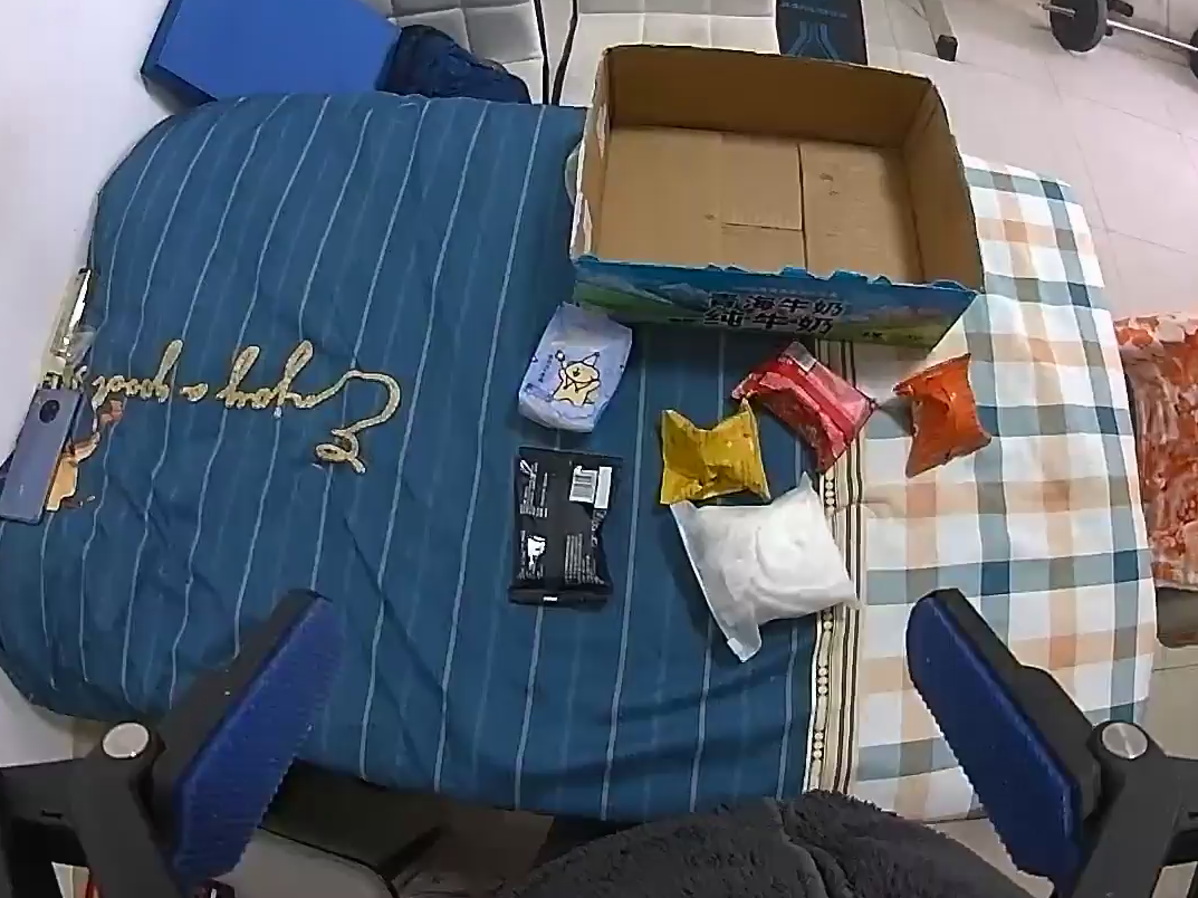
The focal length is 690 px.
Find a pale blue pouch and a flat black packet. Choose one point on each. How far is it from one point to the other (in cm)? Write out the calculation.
Pale blue pouch: at (575, 373), depth ≈ 55.6 cm
Flat black packet: at (566, 527), depth ≈ 52.9 cm
Gap across the image ≈ 12.1 cm
Depth gap = 55.6 - 52.9 = 2.7 cm
Distance = √(gap across the image² + depth gap²) = √(12.1² + 2.7²) = 12.4 cm
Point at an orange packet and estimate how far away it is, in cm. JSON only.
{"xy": [946, 412], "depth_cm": 52.5}
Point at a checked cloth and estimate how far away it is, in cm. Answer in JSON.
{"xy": [1033, 438], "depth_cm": 55.2}
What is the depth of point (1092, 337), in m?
0.590
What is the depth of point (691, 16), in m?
1.199
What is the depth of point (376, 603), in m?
0.508
